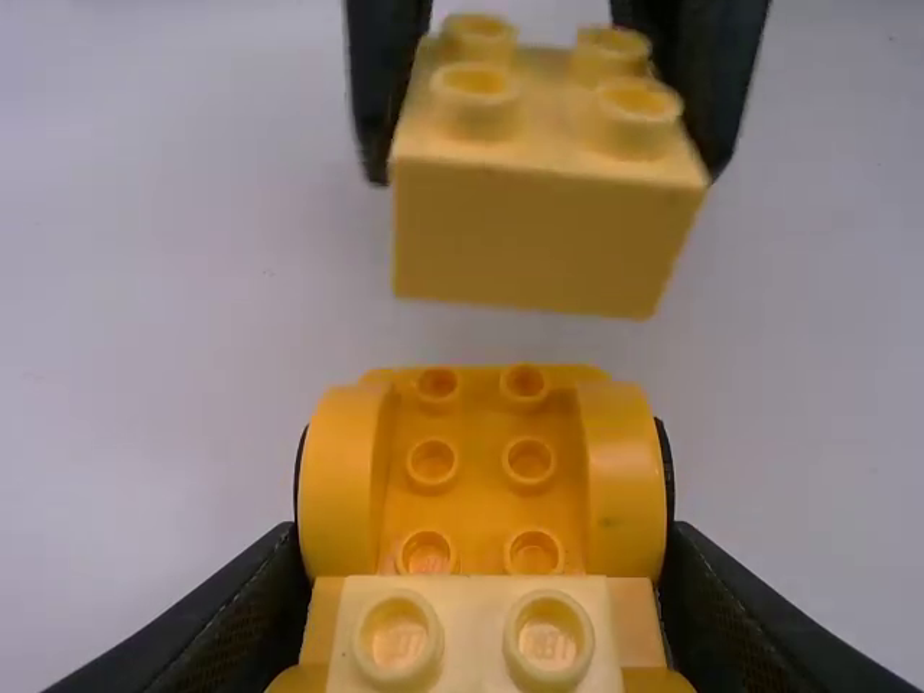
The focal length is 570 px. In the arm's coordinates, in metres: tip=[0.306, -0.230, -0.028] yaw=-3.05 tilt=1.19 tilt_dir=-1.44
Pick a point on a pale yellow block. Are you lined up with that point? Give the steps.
Pale yellow block: pixel (469, 633)
Where the gripper would land if it went straight down: (477, 556)
Gap right in the picture ≈ 0.002 m
Gap up in the picture ≈ -0.019 m
Picture right, in the arm's axes = (cos(yaw), sin(yaw)) = (cos(-3.05), sin(-3.05)) = (-0.996, -0.091)
Picture up, in the arm's axes = (-sin(yaw), cos(yaw)) = (0.091, -0.996)
Move = gap right · picture right + gap up · picture up = 0.002 · (-0.996, -0.091) + (-0.019) · (0.091, -0.996) = (-0.004, 0.019) m
Target = tip + move = (0.306, -0.230) + (-0.004, 0.019) = (0.302, -0.211) m
Distance to move = √((-0.004)² + 0.019²) = 0.019 m
Lined up (within 0.02 m)? 0.019 < 0.02, so yes
